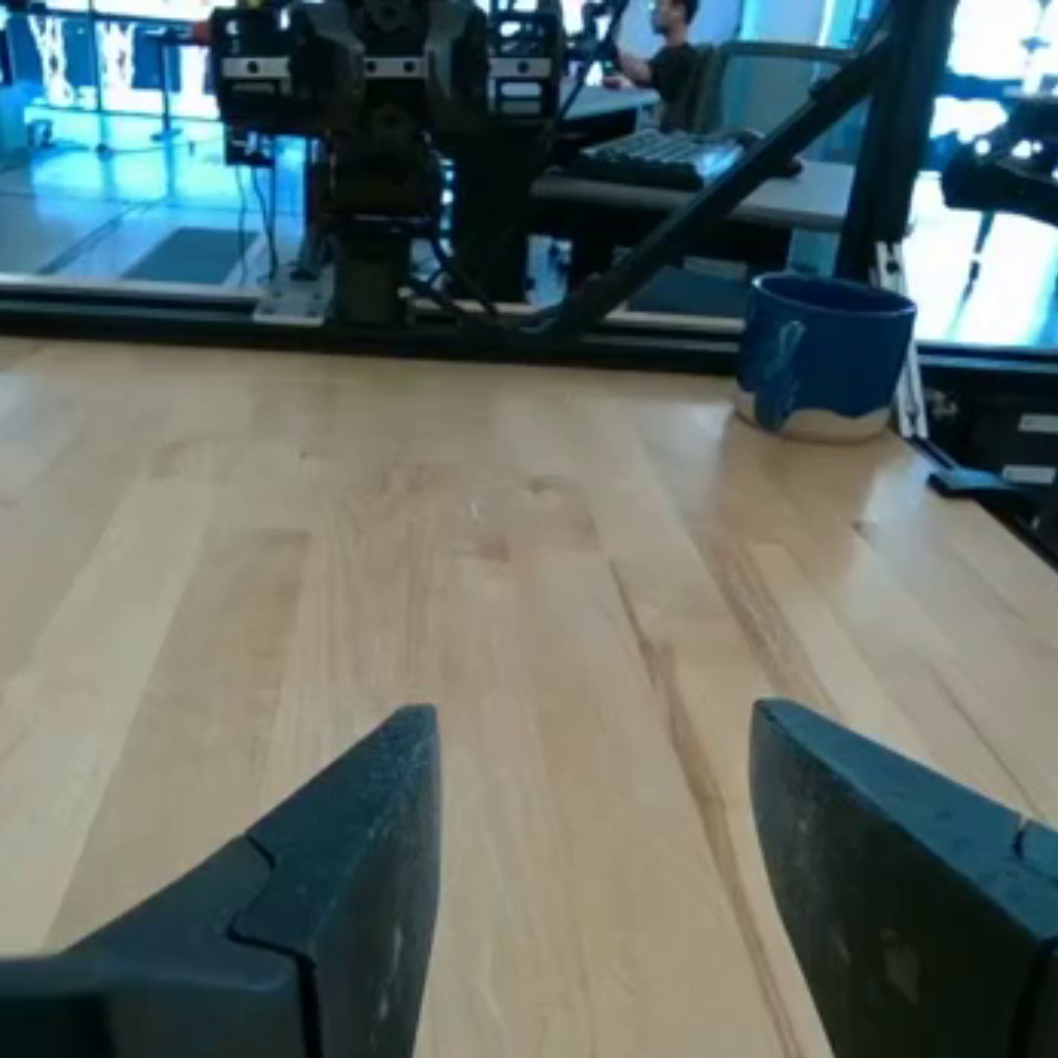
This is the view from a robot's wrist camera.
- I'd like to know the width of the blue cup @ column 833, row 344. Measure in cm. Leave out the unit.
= 9.9
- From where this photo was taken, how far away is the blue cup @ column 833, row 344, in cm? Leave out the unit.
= 59.8
